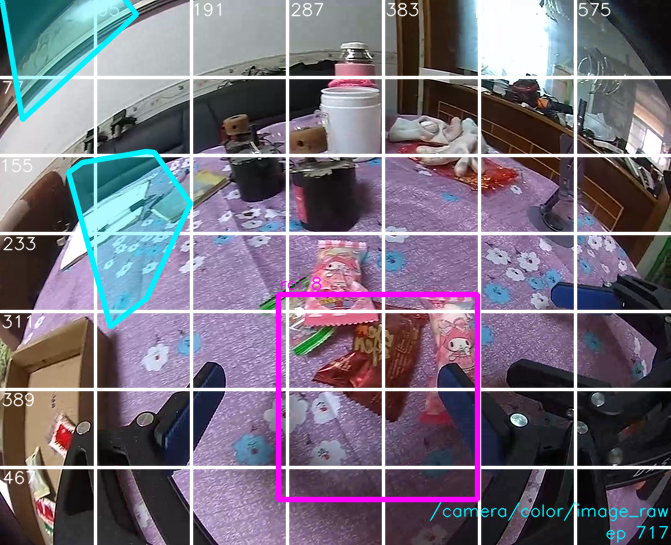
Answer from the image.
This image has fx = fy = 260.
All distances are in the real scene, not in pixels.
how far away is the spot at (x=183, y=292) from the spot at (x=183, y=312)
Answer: 2.3 cm
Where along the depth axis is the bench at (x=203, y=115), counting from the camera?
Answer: 93.1 cm
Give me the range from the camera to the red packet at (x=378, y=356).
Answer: 13.7 cm
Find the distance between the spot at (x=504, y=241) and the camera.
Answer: 21.4 cm
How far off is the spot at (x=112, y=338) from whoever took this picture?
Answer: 16.9 cm
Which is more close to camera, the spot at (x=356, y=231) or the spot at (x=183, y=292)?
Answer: The spot at (x=183, y=292)
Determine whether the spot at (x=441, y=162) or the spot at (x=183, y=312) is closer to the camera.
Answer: The spot at (x=183, y=312)
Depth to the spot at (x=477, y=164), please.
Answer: 30.2 cm
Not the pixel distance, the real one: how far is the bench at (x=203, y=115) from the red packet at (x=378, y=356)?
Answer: 135.9 cm
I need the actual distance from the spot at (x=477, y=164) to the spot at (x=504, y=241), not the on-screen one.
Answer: 16.6 cm
